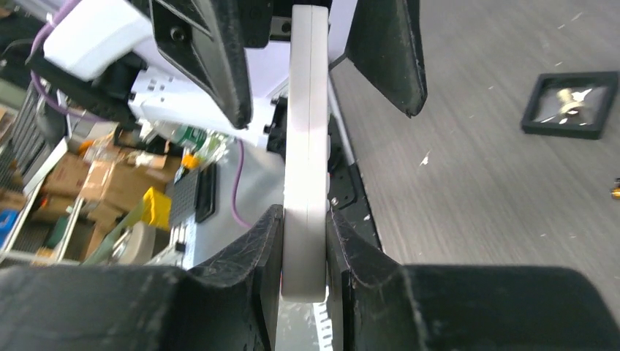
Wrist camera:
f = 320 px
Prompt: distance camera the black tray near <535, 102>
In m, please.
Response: 0.358 m

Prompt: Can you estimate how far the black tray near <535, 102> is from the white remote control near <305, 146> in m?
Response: 0.343 m

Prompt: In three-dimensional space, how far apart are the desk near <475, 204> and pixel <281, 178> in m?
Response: 0.372 m

